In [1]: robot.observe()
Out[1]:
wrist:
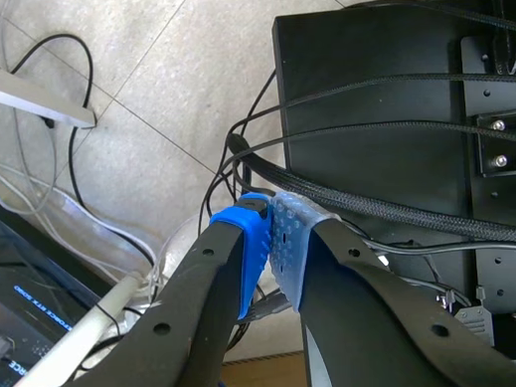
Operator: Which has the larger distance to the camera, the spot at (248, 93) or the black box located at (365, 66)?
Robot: the spot at (248, 93)
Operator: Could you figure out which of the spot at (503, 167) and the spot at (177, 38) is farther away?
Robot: the spot at (177, 38)
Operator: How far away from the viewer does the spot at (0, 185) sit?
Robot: 79.5cm
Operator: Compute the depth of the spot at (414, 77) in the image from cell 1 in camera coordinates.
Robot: 26.4cm
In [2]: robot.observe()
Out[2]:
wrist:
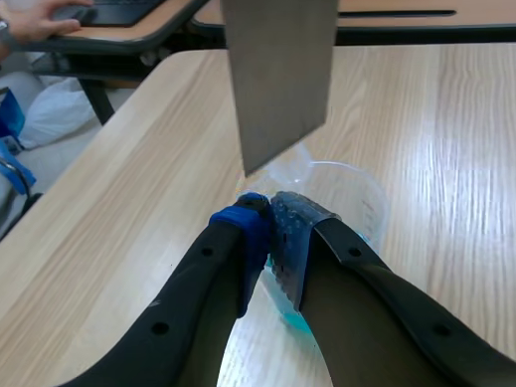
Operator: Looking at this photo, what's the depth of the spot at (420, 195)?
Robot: 33.8cm
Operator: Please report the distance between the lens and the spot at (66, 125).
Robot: 192.4cm
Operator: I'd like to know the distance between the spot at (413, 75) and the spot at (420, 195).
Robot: 19.0cm
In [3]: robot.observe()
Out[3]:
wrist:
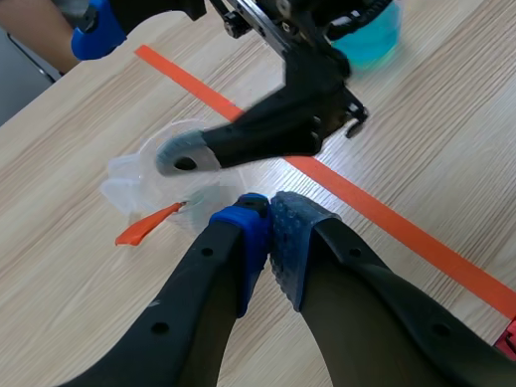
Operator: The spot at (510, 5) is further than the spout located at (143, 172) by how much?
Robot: 9.1cm
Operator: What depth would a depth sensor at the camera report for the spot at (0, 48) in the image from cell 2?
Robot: 76.3cm
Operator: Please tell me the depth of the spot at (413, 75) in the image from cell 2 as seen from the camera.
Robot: 46.1cm
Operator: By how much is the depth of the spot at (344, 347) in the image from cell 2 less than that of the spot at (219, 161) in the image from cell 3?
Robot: 10.2cm
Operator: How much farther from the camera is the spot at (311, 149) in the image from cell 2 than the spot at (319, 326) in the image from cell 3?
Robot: 30.4cm
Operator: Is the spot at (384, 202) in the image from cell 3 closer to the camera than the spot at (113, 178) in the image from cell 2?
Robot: yes
